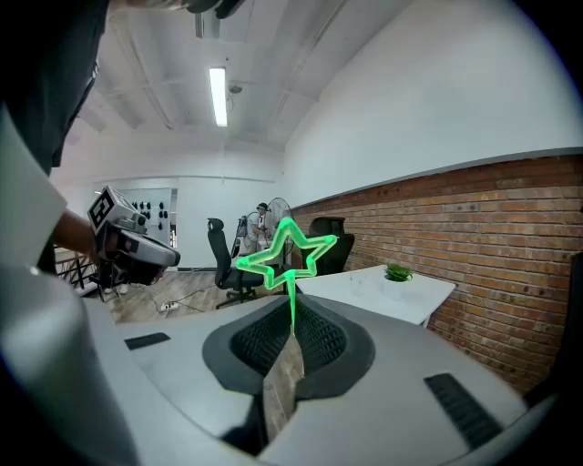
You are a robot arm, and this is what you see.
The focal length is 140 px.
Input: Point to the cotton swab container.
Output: not in view
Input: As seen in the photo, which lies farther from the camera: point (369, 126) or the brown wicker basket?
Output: no brown wicker basket visible
